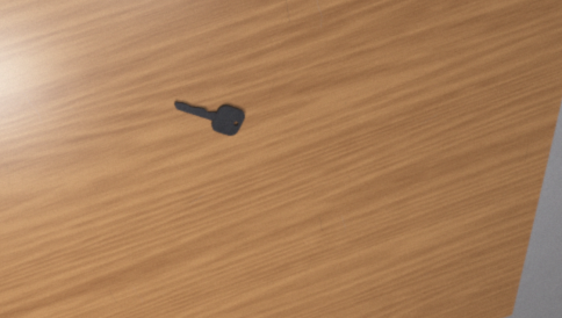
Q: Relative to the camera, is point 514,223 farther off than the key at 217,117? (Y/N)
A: Y
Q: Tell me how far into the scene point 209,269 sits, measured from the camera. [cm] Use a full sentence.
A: Point 209,269 lies at roughly 44.6 cm from the camera.
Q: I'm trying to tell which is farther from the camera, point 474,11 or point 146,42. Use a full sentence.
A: Seen from the camera, of point 474,11 and point 146,42 the further one is point 474,11.
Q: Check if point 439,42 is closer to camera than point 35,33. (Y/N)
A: N
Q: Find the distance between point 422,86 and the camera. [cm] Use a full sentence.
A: In this image, the depth of point 422,86 is roughly 41.2 cm.
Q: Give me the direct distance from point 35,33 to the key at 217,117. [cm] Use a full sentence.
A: Between point 35,33 and the key at 217,117, the distance is 13.7 cm.
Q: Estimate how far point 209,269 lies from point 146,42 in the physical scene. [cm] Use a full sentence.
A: In the real scene, point 146,42 and point 209,269 are separated by 22.8 cm, point to point.
